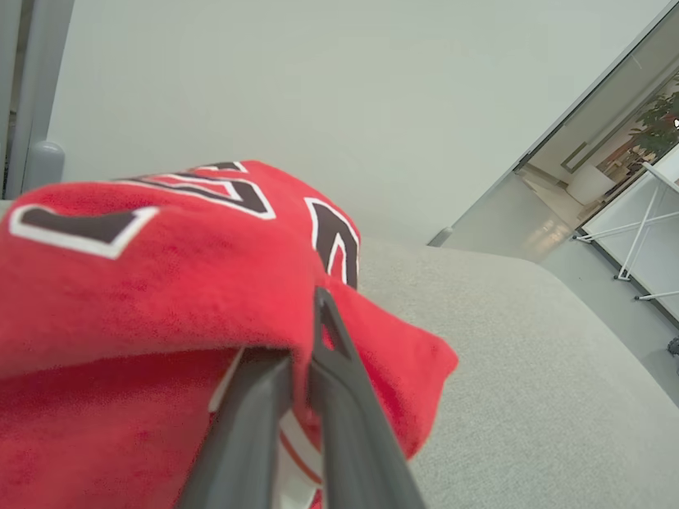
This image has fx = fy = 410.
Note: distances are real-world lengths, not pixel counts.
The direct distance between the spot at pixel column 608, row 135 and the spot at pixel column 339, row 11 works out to 422 centimetres.
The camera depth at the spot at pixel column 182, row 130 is 56 centimetres.
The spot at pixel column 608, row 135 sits 393 centimetres from the camera.
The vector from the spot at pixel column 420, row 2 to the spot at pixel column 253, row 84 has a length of 26 centimetres.
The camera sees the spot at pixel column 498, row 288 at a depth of 62 centimetres.
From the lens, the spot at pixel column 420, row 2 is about 58 centimetres away.
